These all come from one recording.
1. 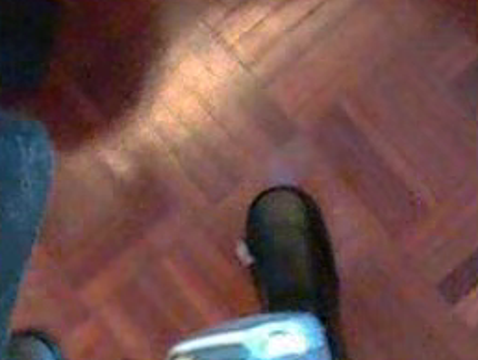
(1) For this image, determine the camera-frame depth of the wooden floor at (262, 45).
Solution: approx. 670 mm
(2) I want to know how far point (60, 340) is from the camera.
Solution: approx. 739 mm
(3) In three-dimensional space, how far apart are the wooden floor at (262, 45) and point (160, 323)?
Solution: approx. 275 mm
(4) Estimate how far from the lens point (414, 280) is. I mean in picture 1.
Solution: approx. 681 mm
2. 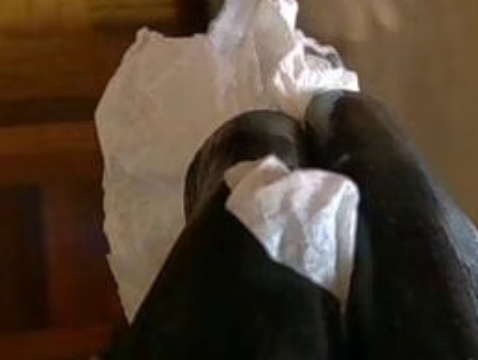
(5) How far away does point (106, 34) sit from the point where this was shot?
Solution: approx. 724 mm
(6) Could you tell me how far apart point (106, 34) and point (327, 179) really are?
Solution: approx. 686 mm
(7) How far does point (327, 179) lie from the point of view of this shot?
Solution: approx. 67 mm
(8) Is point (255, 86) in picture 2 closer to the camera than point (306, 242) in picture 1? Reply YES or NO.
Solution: YES
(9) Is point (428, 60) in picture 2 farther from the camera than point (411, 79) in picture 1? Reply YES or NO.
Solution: NO
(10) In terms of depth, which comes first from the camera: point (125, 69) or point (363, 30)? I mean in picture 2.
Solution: point (125, 69)
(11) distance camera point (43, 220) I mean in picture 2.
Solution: approx. 721 mm
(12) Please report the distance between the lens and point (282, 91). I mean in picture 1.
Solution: approx. 674 mm
